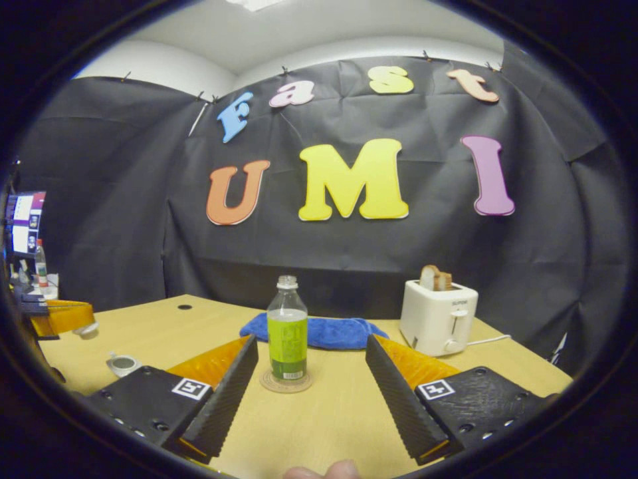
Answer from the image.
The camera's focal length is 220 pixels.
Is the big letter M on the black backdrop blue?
No, it is yellow.
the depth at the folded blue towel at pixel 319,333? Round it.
Relative to the camera, the folded blue towel at pixel 319,333 sits at a depth of 0.49 m.
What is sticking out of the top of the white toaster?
Slices of bread.
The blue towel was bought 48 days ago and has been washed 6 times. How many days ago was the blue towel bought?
The blue towel was bought 48 days ago.
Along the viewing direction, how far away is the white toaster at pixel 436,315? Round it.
The picture puts the white toaster at pixel 436,315 at a depth of 0.34 m.
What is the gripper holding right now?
Nothing; its jaws are open.
